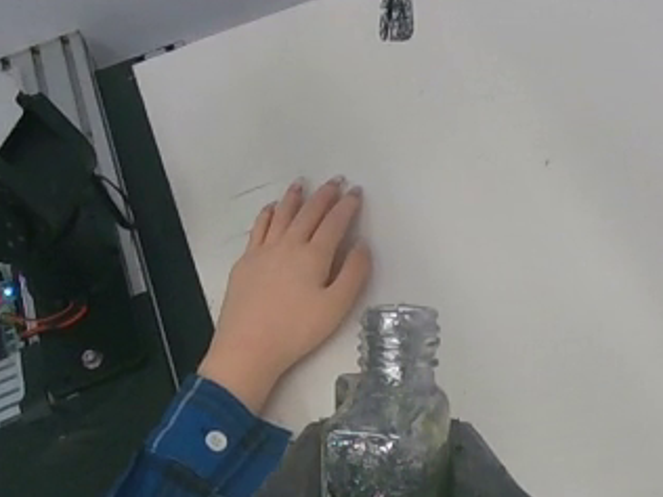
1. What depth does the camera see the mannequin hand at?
0.528 m
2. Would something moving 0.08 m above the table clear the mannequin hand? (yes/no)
yes
